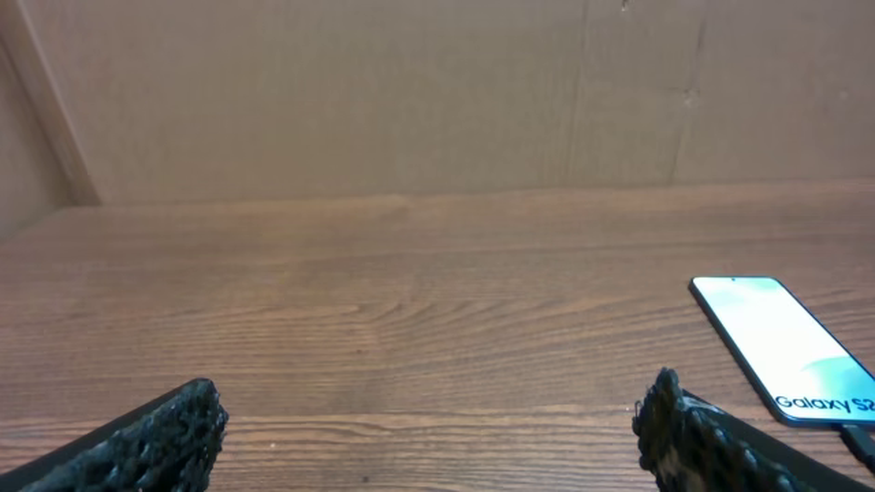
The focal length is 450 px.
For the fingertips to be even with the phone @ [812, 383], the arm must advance 155 mm.
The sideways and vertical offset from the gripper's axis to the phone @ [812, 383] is 251 mm right and 140 mm down.
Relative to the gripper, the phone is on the right.
